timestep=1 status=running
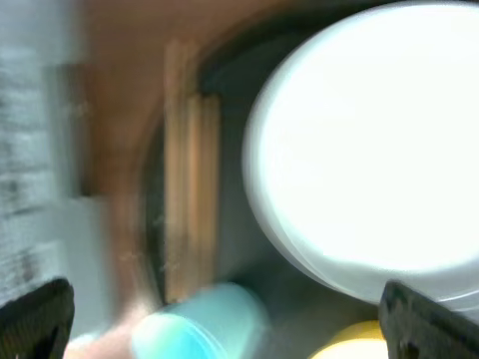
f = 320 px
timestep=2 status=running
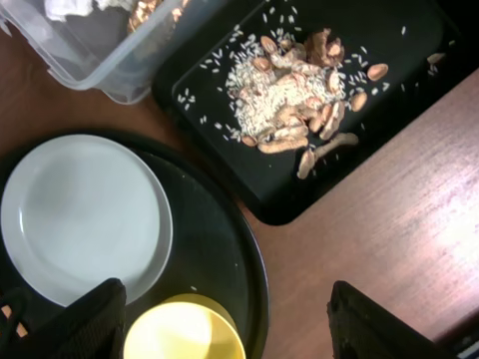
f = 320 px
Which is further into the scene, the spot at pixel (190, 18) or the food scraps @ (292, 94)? food scraps @ (292, 94)
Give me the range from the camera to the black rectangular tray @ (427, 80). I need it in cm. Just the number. 31.6
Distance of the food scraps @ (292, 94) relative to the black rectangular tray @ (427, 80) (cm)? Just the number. 12.9
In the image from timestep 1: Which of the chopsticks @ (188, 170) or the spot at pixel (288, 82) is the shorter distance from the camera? spot at pixel (288, 82)
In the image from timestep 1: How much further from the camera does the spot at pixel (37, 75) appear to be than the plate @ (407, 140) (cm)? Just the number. 11.6
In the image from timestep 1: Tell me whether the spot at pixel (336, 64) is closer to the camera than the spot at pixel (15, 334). No
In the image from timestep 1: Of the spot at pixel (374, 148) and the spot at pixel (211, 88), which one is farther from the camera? spot at pixel (211, 88)
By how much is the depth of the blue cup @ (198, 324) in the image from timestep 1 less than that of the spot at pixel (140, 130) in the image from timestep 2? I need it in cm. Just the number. 10.3
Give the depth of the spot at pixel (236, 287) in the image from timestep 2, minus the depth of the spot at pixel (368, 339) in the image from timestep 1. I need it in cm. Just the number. 12.0
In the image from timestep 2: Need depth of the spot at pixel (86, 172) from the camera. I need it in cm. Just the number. 33.7
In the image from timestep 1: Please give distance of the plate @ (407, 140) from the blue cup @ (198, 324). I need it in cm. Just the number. 19.3
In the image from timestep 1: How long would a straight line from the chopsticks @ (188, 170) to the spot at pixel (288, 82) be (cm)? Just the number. 11.5
